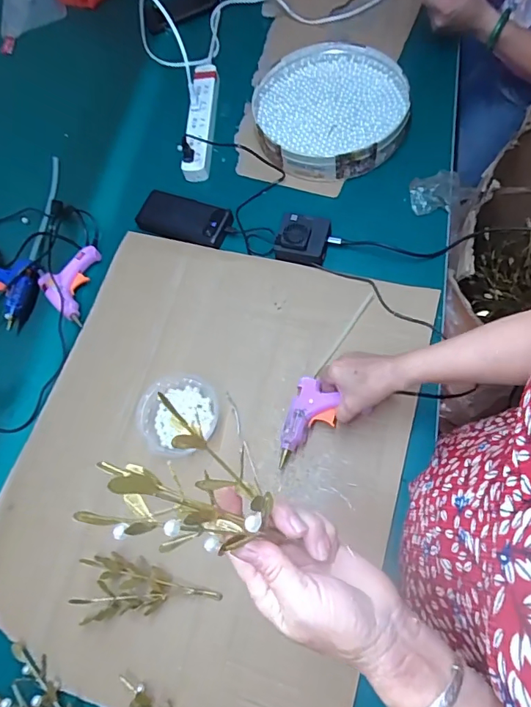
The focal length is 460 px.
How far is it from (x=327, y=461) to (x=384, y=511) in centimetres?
9.4

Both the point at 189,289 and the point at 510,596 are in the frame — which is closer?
the point at 510,596

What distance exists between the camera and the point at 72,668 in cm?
57.2

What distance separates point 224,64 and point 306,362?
2.357ft

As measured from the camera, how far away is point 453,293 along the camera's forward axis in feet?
2.23

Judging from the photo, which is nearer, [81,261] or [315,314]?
[315,314]

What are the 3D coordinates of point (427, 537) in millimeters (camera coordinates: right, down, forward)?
(143, 162, 401)

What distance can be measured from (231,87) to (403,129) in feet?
1.28

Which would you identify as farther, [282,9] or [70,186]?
[282,9]

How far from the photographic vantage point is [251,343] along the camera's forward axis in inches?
27.13

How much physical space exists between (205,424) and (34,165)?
69.5 centimetres

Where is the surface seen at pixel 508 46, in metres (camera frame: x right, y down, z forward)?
(0.433, -0.546, 0.794)

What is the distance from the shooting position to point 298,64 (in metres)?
0.90

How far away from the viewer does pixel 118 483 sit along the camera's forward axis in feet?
0.81

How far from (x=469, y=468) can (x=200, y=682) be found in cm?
40.5

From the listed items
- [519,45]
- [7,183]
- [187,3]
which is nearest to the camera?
[519,45]

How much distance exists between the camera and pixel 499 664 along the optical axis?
228 mm

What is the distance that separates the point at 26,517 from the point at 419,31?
1047mm

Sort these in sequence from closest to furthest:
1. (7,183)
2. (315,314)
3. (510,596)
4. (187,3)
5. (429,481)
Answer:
1. (510,596)
2. (429,481)
3. (315,314)
4. (7,183)
5. (187,3)

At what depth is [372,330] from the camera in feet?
2.18

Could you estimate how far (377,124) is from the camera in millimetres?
797

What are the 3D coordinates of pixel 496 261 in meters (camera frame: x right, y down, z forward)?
(0.546, -0.218, 1.058)

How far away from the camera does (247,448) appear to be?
2.056 feet
